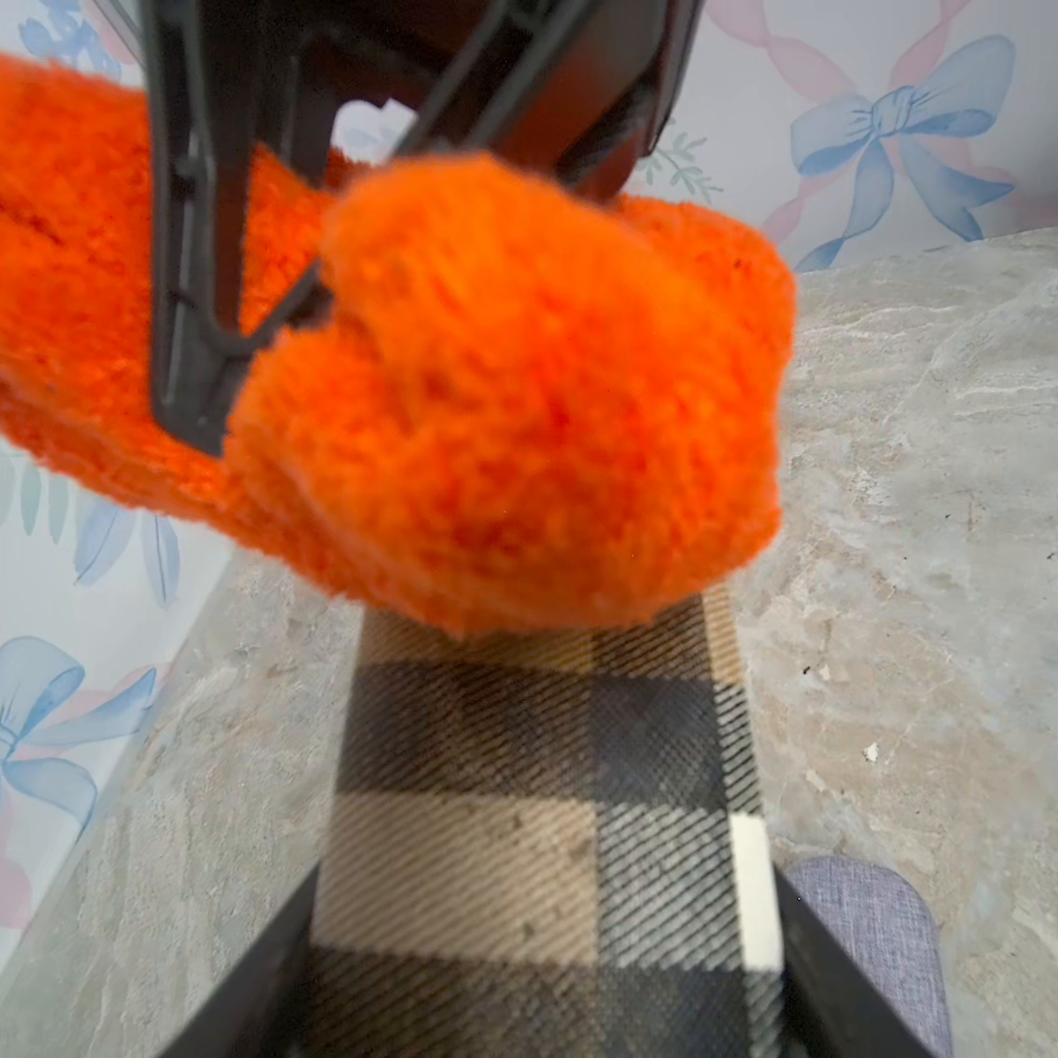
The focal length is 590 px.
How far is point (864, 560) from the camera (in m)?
0.348
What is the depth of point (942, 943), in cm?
24.8
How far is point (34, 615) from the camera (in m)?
0.454
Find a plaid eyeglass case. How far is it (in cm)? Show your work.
Position in the image: (540, 804)
Endpoints: (330, 822), (762, 822)
Apparent size = 762 - 330 = 432 px
Real size ≈ 5.5 cm
Distance from the camera = focal length * real size / apparent size = 590 * 5.5 / 432 = 7.5 cm
